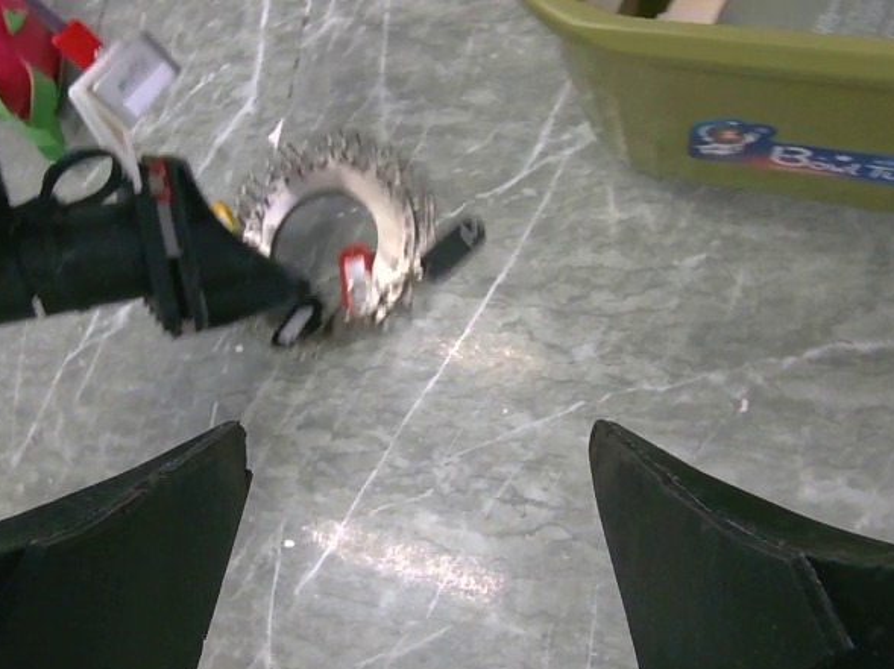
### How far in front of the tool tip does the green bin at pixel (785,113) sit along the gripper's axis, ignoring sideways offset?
0.126 meters

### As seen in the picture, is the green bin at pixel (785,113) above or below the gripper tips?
above

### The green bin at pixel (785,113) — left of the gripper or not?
nope

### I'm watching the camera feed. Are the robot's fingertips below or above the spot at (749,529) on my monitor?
above

